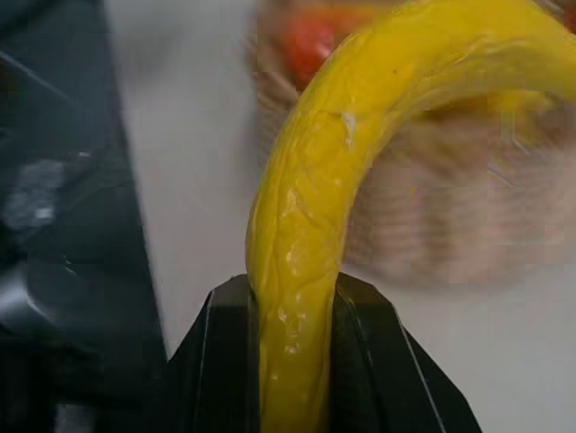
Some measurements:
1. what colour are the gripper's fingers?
black
2. Tell me the distance from the camera to the banana at (353, 172). Give it in inches.
About 3.3 inches.
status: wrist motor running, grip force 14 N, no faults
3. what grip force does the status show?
the grip force is 14 N.
4. Checking: how far is the banana at (353, 172) from the spot at (361, 132)? Give it in inches.
About 0.3 inches.
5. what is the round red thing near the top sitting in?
a woven basket
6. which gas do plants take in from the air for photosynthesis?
carbon dioxide
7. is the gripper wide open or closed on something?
closed on something
8. The spot at (44, 324) and the spot at (296, 314): which of them is farther from the lens?
The spot at (44, 324).
